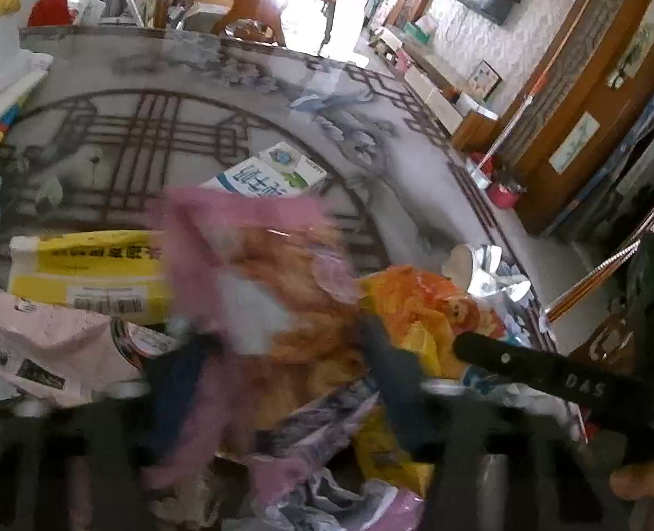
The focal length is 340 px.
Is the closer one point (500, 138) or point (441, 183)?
point (441, 183)

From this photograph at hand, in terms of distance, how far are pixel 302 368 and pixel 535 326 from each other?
0.341 metres

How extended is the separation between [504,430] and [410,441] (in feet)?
0.077

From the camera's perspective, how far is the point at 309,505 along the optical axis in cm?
12.4

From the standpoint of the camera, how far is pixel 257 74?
419 millimetres

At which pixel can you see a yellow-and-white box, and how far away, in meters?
(89, 271), 0.144 meters

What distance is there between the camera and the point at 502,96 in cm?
224.1

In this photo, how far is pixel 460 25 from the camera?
2.428 m

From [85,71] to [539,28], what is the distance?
2892mm

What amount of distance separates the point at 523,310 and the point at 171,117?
44.0 centimetres

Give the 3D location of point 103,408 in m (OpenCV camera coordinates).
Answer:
(-0.051, 0.036, 0.063)

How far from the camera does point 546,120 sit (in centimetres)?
188.2

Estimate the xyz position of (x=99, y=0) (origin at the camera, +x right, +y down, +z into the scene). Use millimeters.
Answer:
(-579, -692, 537)

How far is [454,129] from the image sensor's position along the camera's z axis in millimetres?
2308

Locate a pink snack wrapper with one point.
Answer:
[254,287]

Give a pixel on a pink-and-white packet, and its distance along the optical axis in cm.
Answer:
(49, 348), 9.4 cm

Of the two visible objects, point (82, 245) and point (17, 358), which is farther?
point (82, 245)

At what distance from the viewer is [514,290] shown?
0.944 ft

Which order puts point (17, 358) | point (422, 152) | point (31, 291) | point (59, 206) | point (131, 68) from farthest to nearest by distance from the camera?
point (422, 152) → point (131, 68) → point (59, 206) → point (31, 291) → point (17, 358)

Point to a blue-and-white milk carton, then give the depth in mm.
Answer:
[266,175], 247 mm

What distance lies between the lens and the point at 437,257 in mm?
334
